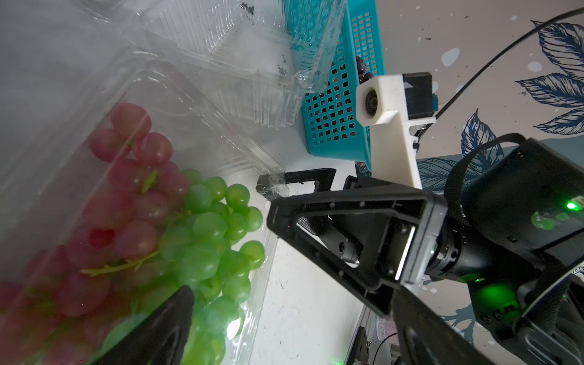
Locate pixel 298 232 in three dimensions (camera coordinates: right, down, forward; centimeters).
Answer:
(0.4, 2.7, 10.8)

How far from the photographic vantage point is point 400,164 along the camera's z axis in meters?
0.146

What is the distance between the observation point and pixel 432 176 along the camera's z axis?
0.508 metres

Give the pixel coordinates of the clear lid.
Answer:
(196, 126)

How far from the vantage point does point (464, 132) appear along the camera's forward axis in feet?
1.492

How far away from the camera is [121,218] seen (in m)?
0.099

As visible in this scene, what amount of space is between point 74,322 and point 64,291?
0.013 metres

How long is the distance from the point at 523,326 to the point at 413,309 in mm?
147

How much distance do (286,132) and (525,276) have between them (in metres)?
0.272

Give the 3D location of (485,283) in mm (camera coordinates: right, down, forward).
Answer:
(162, 82, 171)

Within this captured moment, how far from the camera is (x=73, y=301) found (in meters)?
0.087

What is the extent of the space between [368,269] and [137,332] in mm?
105

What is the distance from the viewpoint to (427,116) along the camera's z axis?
0.147m

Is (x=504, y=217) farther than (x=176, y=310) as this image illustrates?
Yes

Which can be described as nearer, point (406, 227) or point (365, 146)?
point (406, 227)

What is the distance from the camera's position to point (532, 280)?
15.0 cm

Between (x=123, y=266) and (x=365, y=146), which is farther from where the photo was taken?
(x=365, y=146)

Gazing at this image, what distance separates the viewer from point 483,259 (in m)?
0.162
